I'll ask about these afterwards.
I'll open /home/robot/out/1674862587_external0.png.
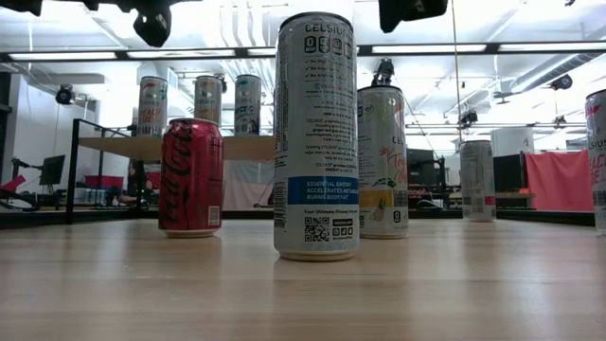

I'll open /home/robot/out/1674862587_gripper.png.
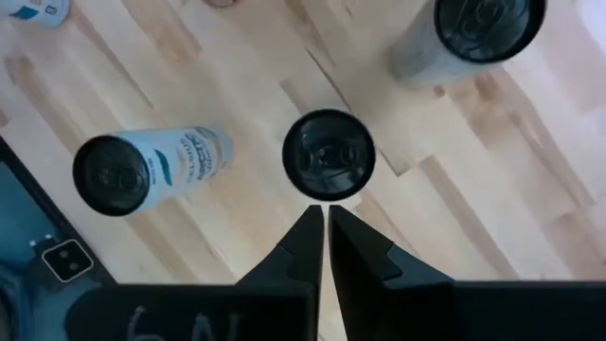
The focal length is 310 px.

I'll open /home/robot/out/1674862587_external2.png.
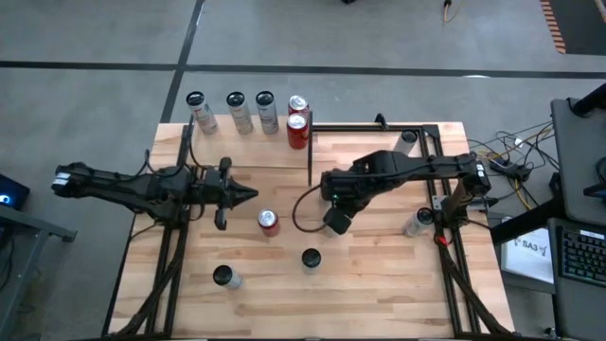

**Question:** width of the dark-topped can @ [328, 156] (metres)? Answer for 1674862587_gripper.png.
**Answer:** 0.054 meters.

